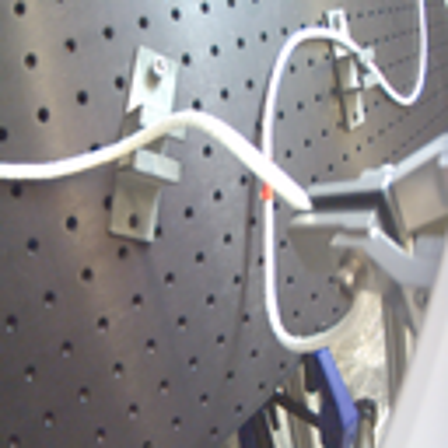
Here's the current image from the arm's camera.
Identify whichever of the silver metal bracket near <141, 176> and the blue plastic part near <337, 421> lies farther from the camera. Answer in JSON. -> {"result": "blue plastic part"}
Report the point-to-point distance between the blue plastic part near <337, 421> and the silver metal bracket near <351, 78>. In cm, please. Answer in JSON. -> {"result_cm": 24.4}
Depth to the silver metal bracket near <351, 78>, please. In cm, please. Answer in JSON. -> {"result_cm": 33.9}
